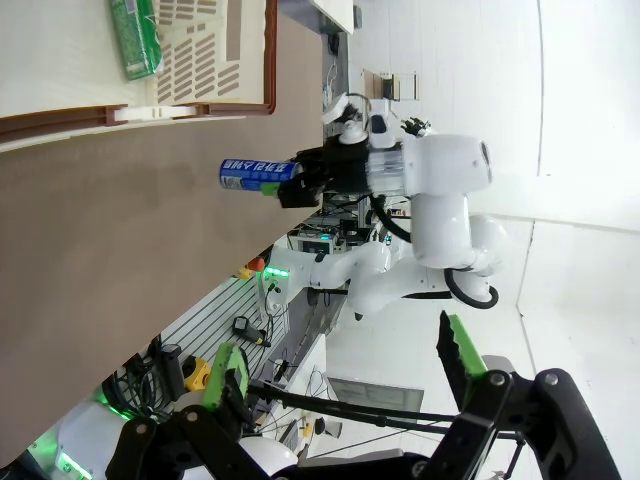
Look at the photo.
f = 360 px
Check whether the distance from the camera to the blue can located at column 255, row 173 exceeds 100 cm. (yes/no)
no
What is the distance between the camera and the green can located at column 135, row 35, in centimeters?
35.2
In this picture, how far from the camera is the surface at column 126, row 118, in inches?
7.9
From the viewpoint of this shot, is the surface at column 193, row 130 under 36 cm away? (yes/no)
no
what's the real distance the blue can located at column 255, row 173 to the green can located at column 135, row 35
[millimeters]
282
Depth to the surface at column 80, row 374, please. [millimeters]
379
